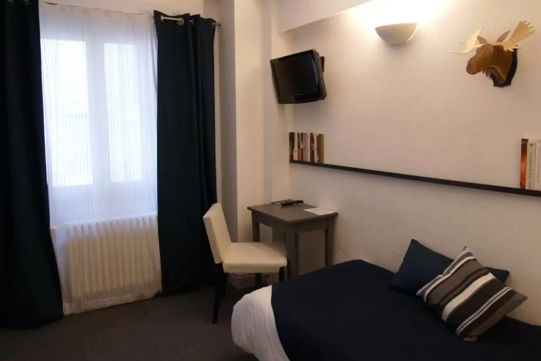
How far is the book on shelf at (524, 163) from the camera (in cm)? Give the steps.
Edges: (524, 138), (523, 188)
True span: about 24.8 cm
Span in the image = sqrt((524 - 523)^2 + (188 - 138)^2) = 50 px
Focal length: about 400 px
Depth = focal length * true span / span in the image = 400 * 24.8 / 50 = 198.4 cm
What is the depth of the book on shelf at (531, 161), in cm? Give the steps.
Edges: (532, 139), (529, 189)
True span: about 24.2 cm
Span in the image = sqrt((532 - 529)^2 + (189 - 139)^2) = 50 px
Depth = focal length * true span / span in the image = 400 * 24.2 / 50 = 193.6 cm
